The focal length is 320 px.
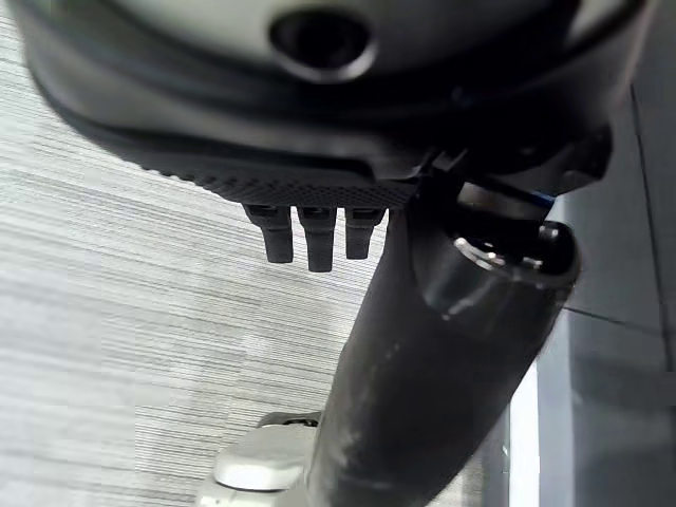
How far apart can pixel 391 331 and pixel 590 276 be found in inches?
26.88

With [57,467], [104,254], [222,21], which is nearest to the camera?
[222,21]

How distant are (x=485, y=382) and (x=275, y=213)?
3.52 inches

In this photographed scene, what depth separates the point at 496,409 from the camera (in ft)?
0.218

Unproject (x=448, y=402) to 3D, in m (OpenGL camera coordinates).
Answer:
(0.019, -0.027, -0.065)

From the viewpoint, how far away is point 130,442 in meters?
0.489

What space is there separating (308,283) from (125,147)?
22.69 inches

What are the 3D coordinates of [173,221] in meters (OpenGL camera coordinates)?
(-0.327, 0.081, -0.591)

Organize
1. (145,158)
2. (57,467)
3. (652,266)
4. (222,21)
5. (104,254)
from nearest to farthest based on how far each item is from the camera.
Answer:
1. (222,21)
2. (145,158)
3. (57,467)
4. (104,254)
5. (652,266)

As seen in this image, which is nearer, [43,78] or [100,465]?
[43,78]

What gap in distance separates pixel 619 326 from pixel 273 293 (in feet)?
2.068

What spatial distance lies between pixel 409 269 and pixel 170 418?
1.936 feet

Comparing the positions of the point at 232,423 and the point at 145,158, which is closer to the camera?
the point at 145,158

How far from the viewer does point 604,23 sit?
38mm

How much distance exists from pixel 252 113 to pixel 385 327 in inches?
1.81

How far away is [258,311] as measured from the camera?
595 millimetres

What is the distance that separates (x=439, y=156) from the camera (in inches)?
2.32

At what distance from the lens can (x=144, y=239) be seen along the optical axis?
570mm

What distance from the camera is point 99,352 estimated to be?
0.508 metres

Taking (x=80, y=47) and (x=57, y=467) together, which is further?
(x=57, y=467)

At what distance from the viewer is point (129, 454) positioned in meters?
0.484

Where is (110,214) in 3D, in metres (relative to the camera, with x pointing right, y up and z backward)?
(-0.423, 0.088, -0.565)

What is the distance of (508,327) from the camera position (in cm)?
5.6
